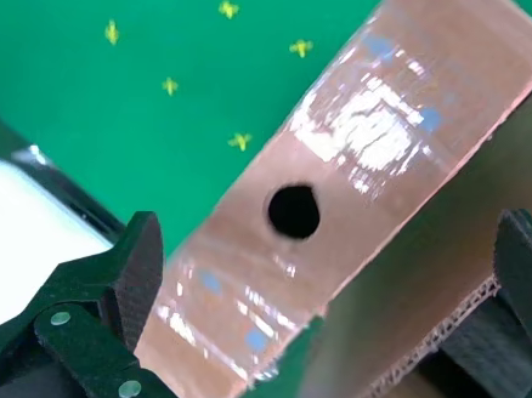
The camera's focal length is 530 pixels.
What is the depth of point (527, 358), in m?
0.370
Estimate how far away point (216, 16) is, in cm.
38.2
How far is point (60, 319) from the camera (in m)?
0.100
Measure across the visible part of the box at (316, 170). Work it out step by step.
Physical span ≈ 4.8 cm
Edges: (276, 133), (389, 238)
Span in pixels = √((389 - 276)² + (238 - 133)²) = 154 px
